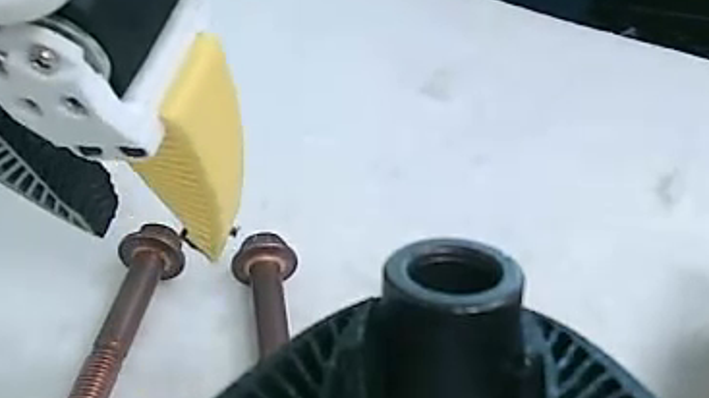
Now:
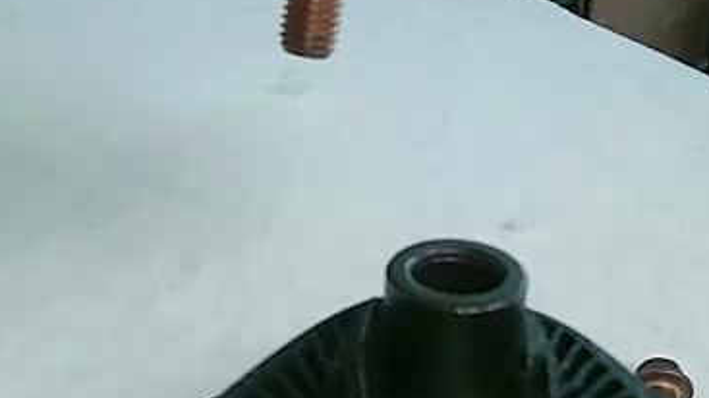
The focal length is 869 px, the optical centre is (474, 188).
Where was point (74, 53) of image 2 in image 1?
out of view
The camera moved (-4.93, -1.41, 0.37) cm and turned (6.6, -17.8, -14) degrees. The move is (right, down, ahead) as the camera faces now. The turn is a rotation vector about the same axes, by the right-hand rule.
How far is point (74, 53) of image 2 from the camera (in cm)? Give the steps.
Match in image 1: out of view, so can't triangulate
Estimated depth ≈ 39.9 cm
